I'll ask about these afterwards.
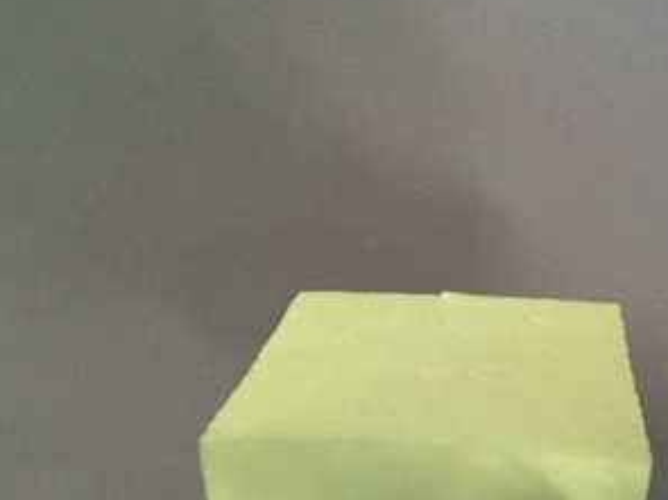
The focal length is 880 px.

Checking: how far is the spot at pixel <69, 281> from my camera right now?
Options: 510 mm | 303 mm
303 mm
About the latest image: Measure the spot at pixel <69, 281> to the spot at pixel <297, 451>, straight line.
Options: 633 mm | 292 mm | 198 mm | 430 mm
198 mm
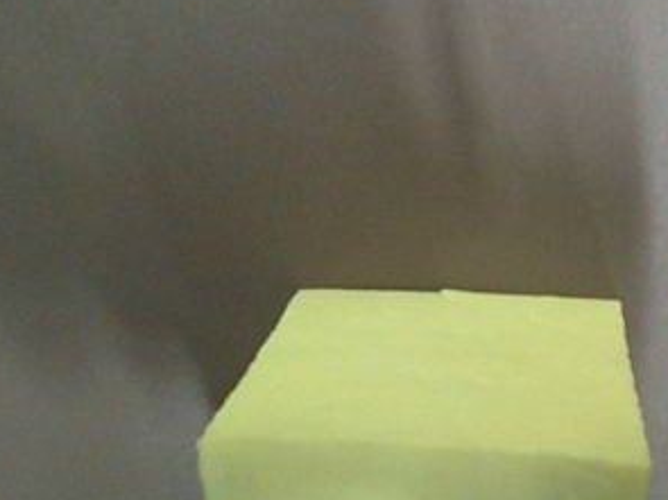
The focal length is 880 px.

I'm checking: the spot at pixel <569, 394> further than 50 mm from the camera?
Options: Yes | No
Yes
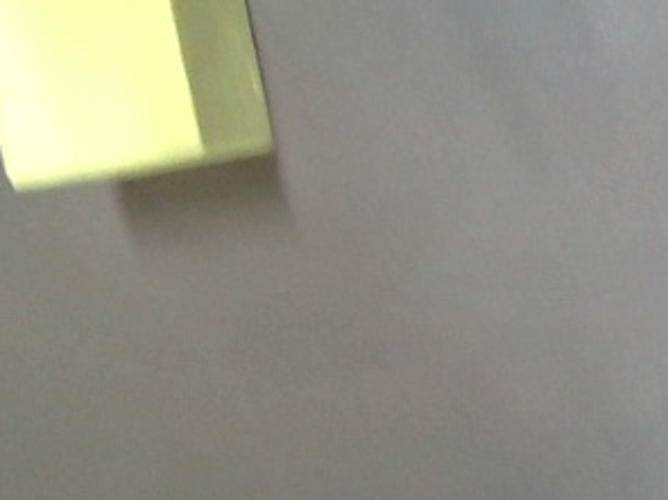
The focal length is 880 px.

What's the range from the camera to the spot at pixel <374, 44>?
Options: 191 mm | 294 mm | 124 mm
294 mm
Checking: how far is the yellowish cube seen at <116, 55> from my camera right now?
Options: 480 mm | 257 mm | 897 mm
257 mm
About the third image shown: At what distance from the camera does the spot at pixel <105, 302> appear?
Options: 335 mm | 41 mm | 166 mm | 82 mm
335 mm
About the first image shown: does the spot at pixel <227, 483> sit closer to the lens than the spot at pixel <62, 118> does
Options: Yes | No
Yes
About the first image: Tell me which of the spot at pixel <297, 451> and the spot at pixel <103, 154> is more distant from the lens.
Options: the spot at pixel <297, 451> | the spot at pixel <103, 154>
the spot at pixel <103, 154>
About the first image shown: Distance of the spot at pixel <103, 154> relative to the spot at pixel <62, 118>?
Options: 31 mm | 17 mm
17 mm
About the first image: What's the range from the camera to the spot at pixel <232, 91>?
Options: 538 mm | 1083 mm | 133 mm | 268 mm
268 mm
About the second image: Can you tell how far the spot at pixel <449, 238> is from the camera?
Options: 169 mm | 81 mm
169 mm
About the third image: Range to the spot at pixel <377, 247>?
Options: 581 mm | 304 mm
304 mm
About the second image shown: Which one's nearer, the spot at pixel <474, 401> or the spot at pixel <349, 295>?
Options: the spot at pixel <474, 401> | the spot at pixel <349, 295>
the spot at pixel <474, 401>
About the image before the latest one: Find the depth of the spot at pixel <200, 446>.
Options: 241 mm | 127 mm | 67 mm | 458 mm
127 mm
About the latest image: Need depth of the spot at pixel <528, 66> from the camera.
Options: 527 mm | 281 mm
281 mm
